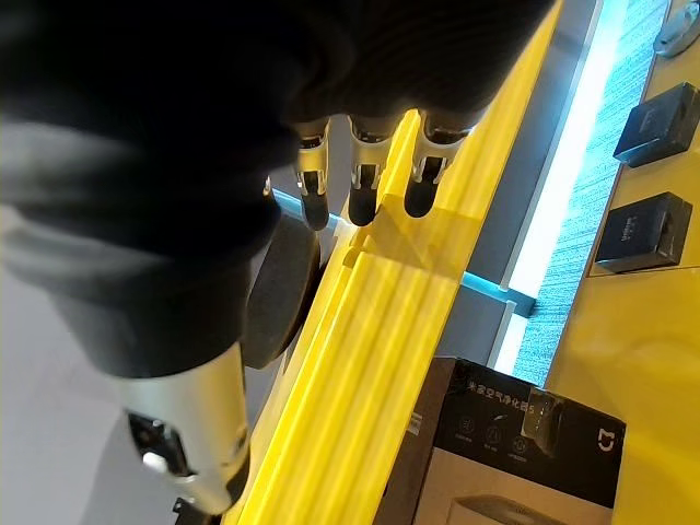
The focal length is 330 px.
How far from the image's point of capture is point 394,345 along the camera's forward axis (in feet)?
0.471

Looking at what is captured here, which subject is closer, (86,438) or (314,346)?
(314,346)

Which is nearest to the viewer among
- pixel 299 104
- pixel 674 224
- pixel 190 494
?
pixel 299 104

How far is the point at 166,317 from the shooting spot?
0.063 m

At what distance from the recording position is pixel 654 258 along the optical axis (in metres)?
0.473

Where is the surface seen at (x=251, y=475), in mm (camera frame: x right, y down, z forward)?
(-55, 125, 206)

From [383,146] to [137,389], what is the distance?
121mm

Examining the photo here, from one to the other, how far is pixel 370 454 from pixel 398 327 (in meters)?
0.070

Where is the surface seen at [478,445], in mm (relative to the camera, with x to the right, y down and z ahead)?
(164, 205, 395)

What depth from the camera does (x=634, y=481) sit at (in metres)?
0.386

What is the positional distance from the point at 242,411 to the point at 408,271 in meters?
0.087

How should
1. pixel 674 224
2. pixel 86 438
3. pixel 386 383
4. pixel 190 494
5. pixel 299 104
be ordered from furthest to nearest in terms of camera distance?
pixel 86 438
pixel 674 224
pixel 386 383
pixel 190 494
pixel 299 104

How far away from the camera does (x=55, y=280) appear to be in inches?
2.20

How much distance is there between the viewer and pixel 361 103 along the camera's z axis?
0.255 feet

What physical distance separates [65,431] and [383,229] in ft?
3.299

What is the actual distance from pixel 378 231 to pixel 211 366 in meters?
0.096

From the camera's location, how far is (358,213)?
16.0cm

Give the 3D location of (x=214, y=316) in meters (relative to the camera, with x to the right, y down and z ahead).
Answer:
(-0.026, 0.009, 0.069)

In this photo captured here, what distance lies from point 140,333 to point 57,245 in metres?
0.020

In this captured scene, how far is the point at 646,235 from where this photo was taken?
19.22 inches

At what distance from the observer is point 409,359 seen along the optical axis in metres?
0.144

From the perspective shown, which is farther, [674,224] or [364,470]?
[674,224]

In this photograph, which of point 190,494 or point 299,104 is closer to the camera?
point 299,104
